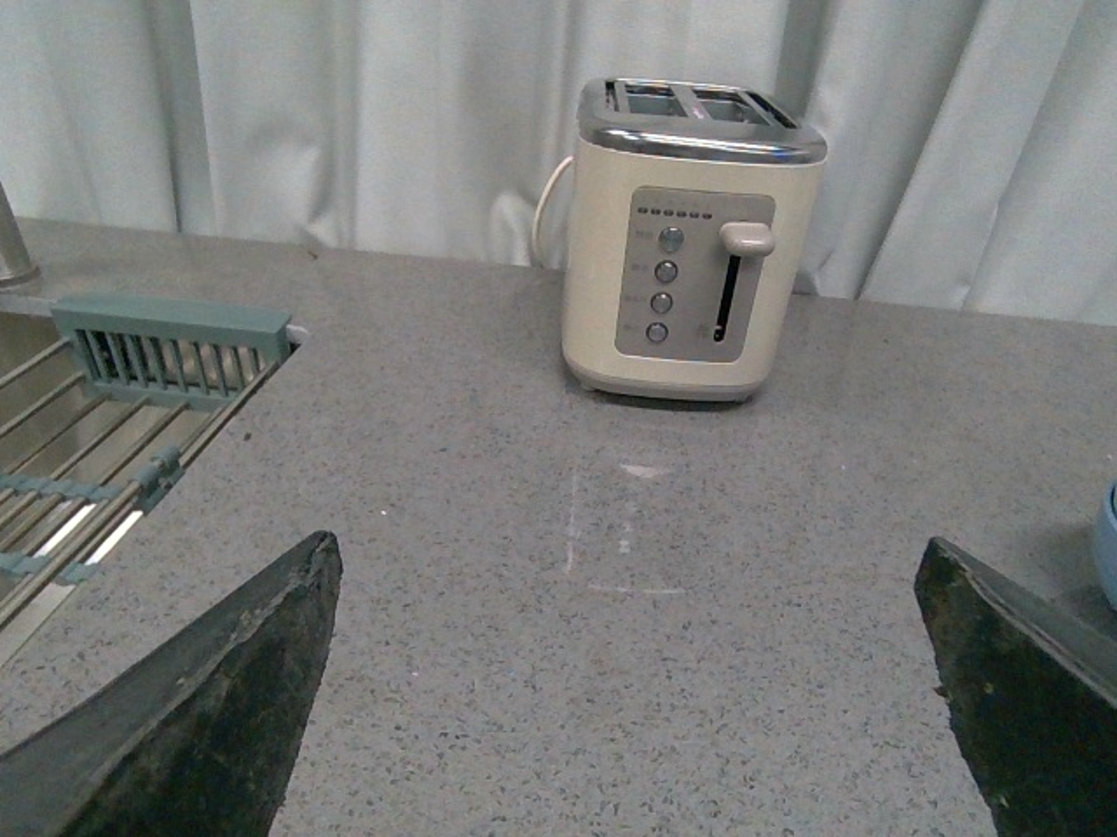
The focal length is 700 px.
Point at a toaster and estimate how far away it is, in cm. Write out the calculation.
Pixel: (695, 175)
Edges: (571, 231), (799, 250)
Span in pixels = √((799 - 571)² + (250 - 231)²) = 229 px
True span ≈ 14.1 cm
Depth = focal length · true span / span in pixels = 700 · 14.1 / 229 = 43.1 cm
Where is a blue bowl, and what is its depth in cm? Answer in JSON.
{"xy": [1107, 518], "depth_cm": 34.3}
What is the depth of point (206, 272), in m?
0.670
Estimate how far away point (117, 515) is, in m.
0.411
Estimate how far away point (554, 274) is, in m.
0.708
